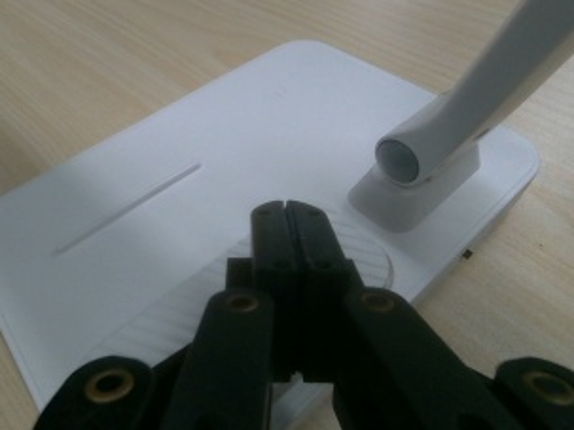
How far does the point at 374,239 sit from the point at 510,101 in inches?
1.96

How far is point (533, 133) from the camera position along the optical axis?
18.3 centimetres

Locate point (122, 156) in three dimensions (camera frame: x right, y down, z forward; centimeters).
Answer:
(-6.3, -2.2, 15.2)

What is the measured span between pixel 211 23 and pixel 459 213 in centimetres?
18.1

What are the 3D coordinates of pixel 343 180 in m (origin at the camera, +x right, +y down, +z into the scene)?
(0.019, -0.012, 0.142)

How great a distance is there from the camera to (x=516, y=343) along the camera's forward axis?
12.7 centimetres

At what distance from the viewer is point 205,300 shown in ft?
0.294

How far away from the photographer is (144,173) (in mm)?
146

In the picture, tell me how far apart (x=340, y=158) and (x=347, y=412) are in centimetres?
9.4

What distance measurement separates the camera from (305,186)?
141 mm

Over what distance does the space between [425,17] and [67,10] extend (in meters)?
0.217

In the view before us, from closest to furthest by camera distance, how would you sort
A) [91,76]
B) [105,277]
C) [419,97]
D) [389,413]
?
[389,413] < [105,277] < [419,97] < [91,76]

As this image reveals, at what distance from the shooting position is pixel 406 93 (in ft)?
0.563

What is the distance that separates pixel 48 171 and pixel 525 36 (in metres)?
0.152

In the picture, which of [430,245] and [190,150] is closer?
[430,245]

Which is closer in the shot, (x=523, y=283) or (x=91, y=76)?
(x=523, y=283)

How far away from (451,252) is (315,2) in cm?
19.2

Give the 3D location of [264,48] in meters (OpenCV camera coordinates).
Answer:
(-0.013, -0.090, 0.221)

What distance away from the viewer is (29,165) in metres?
0.165

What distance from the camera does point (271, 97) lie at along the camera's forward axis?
17.3cm

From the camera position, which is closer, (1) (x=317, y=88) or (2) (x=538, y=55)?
(2) (x=538, y=55)

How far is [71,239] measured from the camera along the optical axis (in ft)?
0.419

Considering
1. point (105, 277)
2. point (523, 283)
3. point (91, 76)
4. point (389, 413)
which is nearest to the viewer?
point (389, 413)
